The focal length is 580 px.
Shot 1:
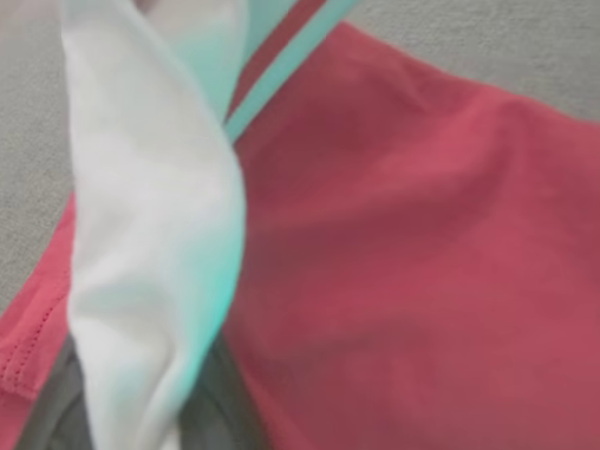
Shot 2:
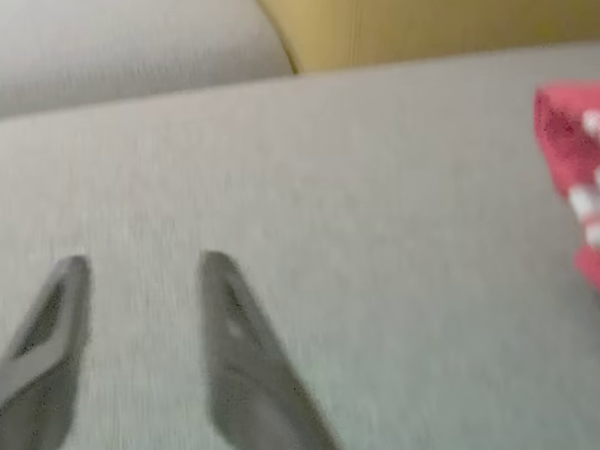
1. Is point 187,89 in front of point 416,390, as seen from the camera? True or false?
False
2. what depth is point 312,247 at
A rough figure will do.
236 millimetres
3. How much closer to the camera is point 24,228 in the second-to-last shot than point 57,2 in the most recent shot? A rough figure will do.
388 millimetres
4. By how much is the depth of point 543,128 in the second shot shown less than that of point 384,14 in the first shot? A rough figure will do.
64 millimetres
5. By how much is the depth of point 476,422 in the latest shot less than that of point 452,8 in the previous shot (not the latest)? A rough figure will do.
74 millimetres
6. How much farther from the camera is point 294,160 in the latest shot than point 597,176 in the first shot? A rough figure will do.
118 millimetres
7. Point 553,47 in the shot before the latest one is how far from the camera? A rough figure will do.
220 millimetres
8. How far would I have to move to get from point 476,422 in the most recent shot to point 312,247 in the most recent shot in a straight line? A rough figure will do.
84 millimetres
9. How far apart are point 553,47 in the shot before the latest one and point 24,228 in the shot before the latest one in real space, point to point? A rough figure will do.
211 millimetres
